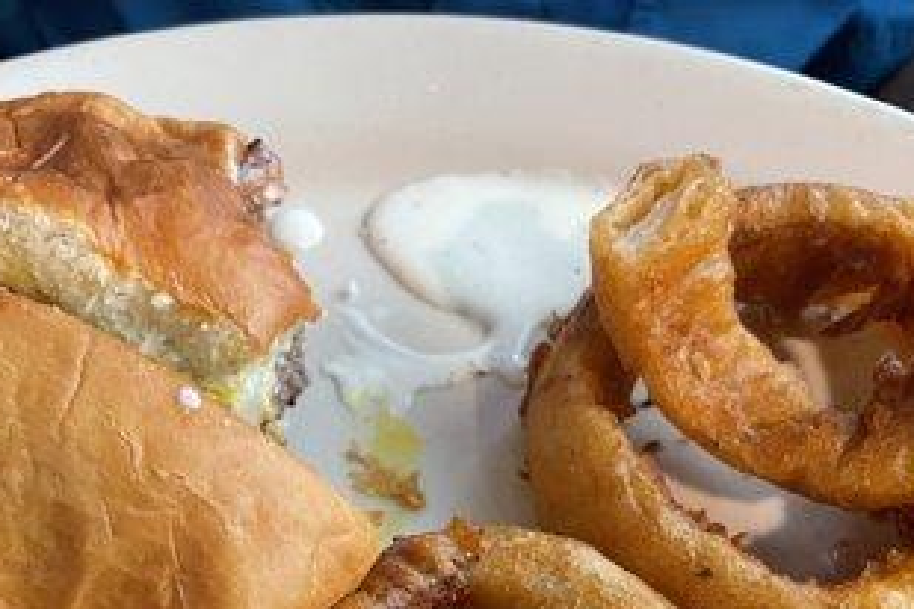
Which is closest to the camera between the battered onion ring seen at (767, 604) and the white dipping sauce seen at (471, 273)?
The battered onion ring
